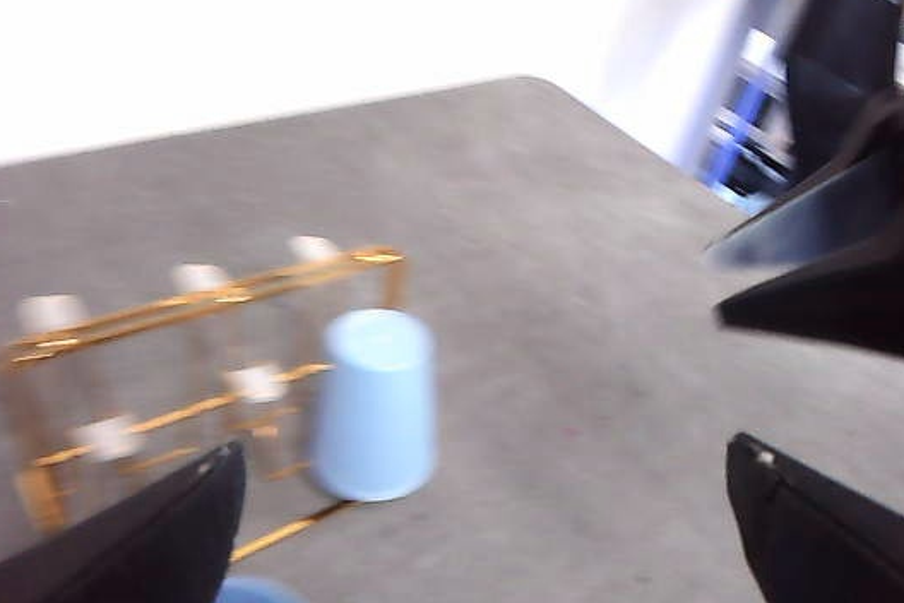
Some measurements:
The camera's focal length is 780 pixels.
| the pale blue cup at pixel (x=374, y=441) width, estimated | 8 cm |
